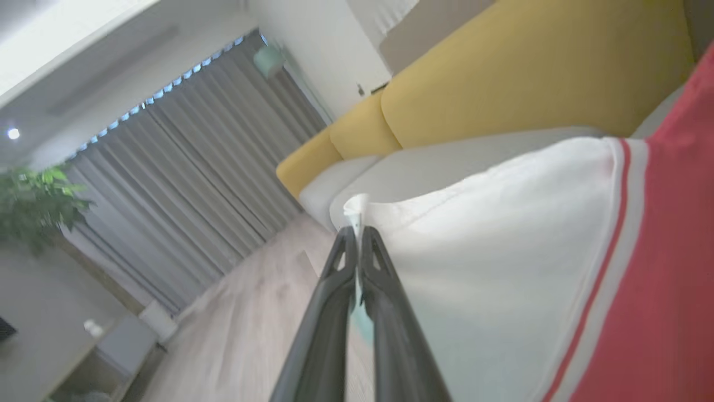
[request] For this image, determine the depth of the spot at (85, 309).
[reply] Approximately 226.6 centimeters.
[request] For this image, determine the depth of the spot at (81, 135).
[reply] Approximately 267.1 centimeters.
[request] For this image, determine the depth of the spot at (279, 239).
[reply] Approximately 312.7 centimeters.
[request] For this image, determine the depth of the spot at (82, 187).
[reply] Approximately 257.2 centimeters.
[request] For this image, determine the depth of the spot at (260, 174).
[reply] Approximately 341.6 centimeters.
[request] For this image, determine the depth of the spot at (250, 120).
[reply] Approximately 330.9 centimeters.
